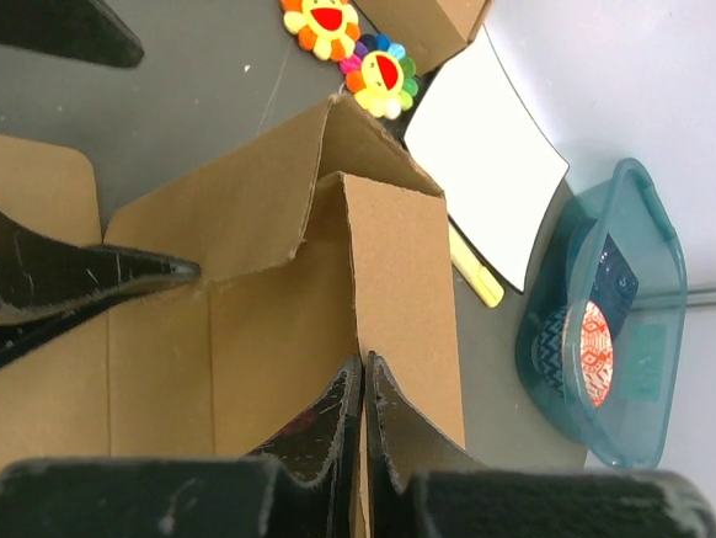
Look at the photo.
Check the distance from my fingertips to the orange flower toy at <325, 27>. Tell me briefly.
Answer:
About 32.2 cm from the orange flower toy at <325, 27>.
How far is the yellow marker at <470, 267> beyond where the jaws currently end, along the gripper axis? Answer in a sentence.
Answer:
It's 24.7 cm.
what's the side-to-side gap from the fingers to the yellow marker at <470, 267>
Tell me briefly.
Answer:
Around 9.7 cm to the right.
